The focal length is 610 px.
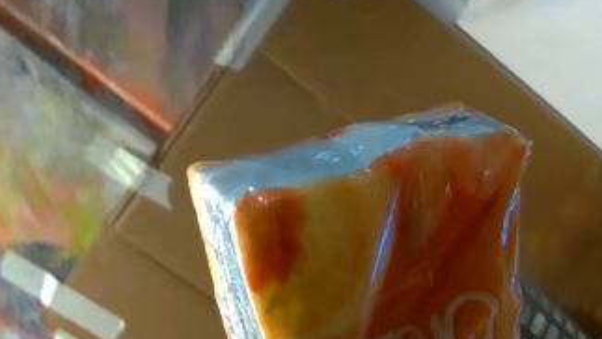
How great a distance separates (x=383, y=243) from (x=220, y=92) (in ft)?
3.149

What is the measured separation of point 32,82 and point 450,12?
70.1cm

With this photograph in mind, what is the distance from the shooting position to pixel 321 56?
1.026 metres

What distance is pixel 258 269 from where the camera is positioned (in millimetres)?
84

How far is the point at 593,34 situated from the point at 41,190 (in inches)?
34.23

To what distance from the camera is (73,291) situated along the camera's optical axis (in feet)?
3.454

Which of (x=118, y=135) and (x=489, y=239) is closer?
(x=489, y=239)

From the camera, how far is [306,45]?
1.023 meters

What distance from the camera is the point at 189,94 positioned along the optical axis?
1027 millimetres

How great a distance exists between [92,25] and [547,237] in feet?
2.795

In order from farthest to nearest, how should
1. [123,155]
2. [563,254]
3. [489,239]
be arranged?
[123,155] > [563,254] > [489,239]

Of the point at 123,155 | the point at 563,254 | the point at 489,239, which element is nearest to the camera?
the point at 489,239

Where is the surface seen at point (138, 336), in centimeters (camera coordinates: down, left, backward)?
(29.8, 28.9, -106.5)

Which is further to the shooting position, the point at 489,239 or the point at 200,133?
the point at 200,133

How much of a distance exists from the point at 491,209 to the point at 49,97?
103.1 cm

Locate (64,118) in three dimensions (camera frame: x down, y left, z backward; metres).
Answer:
(-0.085, 0.397, -1.022)

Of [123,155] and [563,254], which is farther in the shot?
[123,155]

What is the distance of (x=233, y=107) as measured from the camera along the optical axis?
3.379ft

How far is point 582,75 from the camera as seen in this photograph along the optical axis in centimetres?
82.7

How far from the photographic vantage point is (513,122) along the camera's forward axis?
1055 millimetres

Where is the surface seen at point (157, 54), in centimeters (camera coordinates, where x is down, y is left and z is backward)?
(-18.9, 23.8, -101.5)

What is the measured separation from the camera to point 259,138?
1.038 meters

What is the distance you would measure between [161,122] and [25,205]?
276 mm
